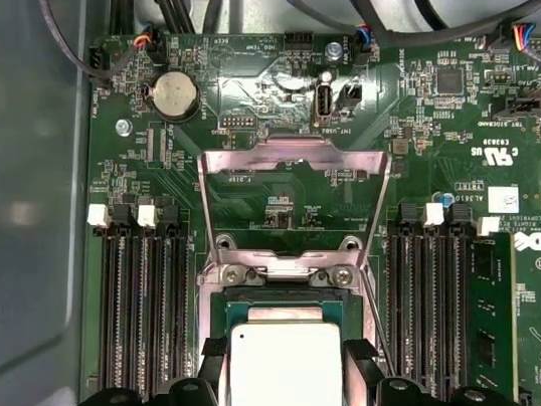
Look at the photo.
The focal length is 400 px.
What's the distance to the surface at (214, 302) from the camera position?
approx. 6.8 inches
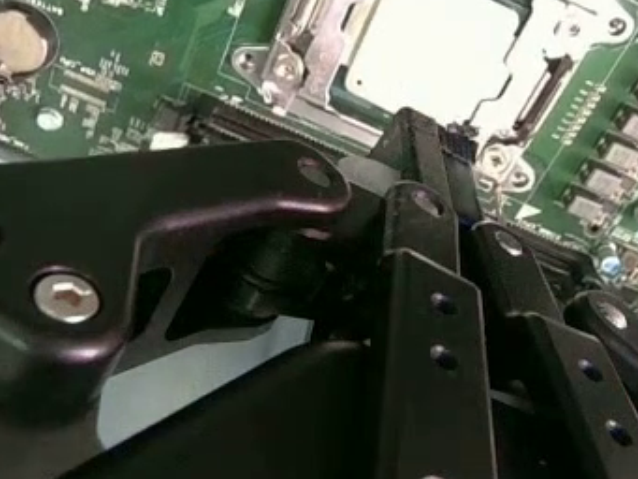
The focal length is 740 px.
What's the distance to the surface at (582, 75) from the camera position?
approx. 8.4 inches
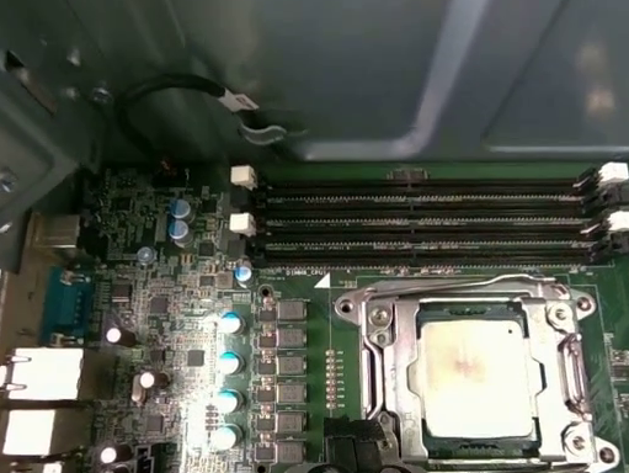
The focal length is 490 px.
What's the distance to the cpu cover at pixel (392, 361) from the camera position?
approx. 7.1 inches
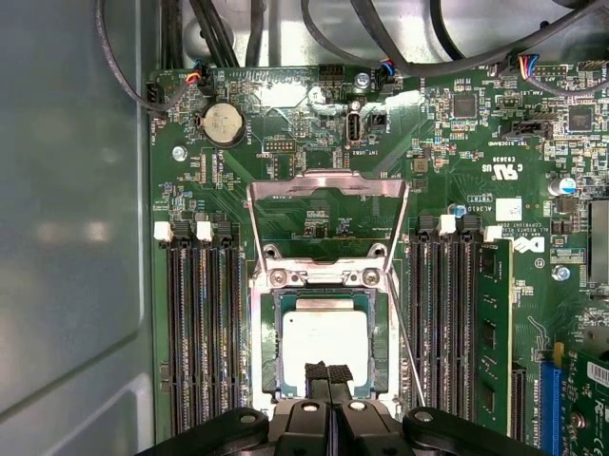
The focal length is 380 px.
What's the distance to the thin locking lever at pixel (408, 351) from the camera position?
approx. 7.5 inches
